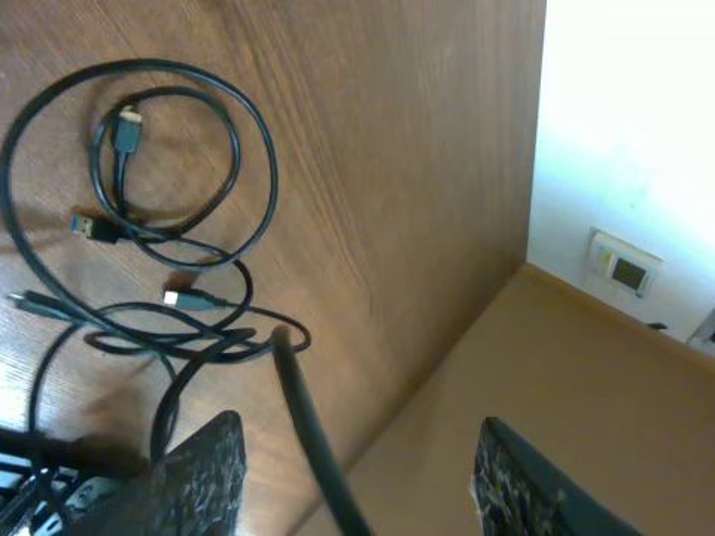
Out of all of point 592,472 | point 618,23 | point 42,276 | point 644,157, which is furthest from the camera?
point 592,472

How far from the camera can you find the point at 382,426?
1.001 m

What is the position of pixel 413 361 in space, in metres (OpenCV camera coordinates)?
(0.109, 0.180, 0.937)

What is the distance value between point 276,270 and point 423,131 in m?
0.239

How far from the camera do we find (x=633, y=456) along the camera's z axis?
89.5 cm

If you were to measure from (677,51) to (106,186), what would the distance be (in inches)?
24.44

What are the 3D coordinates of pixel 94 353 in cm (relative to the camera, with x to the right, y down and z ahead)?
(-21.4, 7.0, 39.9)

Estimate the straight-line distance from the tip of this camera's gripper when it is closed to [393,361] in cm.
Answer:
78.5

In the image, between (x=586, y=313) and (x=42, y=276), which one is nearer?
(x=42, y=276)

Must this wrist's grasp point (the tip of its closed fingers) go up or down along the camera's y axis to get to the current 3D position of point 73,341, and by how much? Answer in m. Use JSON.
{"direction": "down", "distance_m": 0.023}

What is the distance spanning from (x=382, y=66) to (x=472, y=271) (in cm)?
54.2

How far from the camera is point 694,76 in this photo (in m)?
0.559

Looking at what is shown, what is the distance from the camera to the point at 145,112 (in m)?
0.327

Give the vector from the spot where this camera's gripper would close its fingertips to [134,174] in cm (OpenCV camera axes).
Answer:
(-15.9, -10.0, 24.9)

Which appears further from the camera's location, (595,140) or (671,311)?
(671,311)

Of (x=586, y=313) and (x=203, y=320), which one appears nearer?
(x=203, y=320)

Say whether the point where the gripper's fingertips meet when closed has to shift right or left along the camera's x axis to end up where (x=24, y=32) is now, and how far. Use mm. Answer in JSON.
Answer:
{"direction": "left", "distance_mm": 179}

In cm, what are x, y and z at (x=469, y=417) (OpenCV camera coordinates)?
(23.5, 31.3, 100.3)

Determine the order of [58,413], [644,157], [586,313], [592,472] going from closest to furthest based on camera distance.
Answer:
[58,413], [644,157], [592,472], [586,313]

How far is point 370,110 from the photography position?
0.485 meters

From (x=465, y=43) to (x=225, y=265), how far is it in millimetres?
362

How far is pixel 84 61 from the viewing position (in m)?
0.287

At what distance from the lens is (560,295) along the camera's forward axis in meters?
1.098

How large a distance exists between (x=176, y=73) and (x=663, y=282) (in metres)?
0.885

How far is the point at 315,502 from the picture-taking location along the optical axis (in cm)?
95.0

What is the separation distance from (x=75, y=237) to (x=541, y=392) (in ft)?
3.021

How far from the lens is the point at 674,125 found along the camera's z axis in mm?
625
